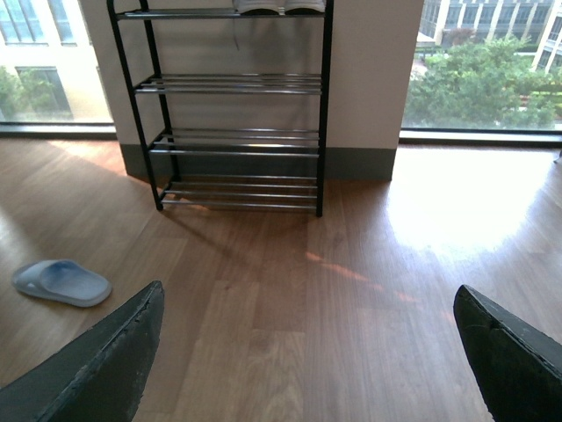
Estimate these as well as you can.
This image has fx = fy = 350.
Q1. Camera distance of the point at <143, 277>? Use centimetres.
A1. 81.8 centimetres.

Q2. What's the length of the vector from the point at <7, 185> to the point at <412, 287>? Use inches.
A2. 52.8 inches.

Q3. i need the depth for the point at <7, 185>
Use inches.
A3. 47.4 inches.

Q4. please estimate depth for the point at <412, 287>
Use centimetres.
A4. 77.6 centimetres.

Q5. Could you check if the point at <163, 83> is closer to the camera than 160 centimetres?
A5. Yes.

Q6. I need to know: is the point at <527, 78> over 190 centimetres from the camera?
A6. No.

